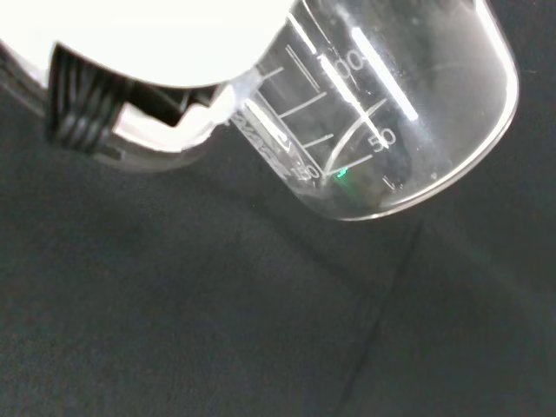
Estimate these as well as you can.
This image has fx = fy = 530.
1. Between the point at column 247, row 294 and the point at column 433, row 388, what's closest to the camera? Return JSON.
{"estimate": "point at column 247, row 294"}
